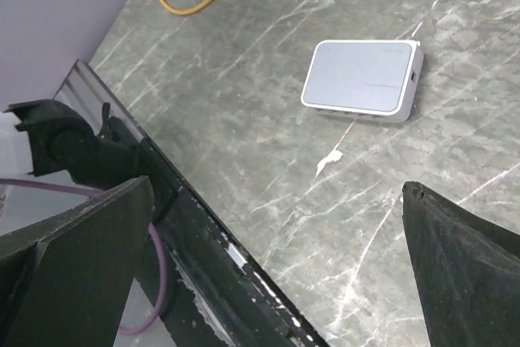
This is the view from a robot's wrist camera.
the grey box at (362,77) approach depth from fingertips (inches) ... 8.1
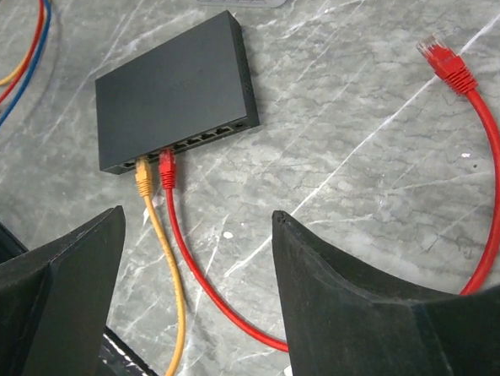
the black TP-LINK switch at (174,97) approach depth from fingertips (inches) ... 6.8
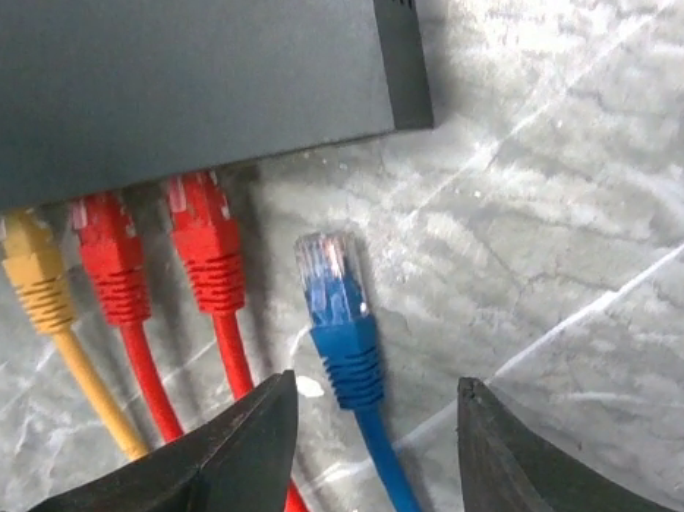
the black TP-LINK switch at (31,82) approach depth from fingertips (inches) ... 1.8
